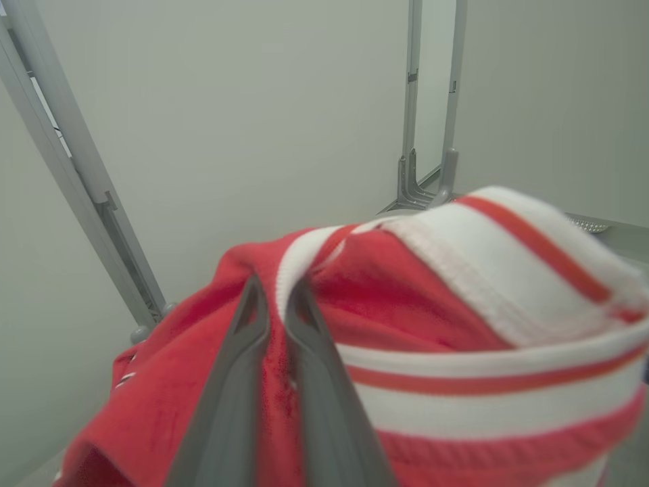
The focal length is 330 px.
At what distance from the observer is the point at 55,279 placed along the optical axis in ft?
1.487

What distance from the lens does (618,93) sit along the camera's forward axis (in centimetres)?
84.4

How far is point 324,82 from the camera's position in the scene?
814mm

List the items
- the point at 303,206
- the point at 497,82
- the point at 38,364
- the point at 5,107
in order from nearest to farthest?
the point at 5,107 < the point at 38,364 < the point at 303,206 < the point at 497,82

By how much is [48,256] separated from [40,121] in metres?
0.190

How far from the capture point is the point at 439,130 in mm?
1173

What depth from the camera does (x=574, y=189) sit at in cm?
98.9

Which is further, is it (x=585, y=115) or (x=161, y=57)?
(x=585, y=115)

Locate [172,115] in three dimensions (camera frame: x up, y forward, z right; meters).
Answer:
(0.220, 0.546, -0.259)

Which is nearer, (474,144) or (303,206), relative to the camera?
(303,206)

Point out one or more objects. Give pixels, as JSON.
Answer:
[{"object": "white-and-red collar band", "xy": [493, 270]}]

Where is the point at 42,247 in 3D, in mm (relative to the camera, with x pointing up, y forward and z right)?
(-4, 432, -410)

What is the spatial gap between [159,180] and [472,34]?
0.950 metres

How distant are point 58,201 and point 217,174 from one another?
0.927ft

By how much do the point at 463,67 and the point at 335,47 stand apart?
0.449 metres

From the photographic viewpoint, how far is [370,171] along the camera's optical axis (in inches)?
42.82

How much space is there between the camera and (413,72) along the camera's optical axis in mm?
1095

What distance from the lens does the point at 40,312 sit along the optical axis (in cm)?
44.4
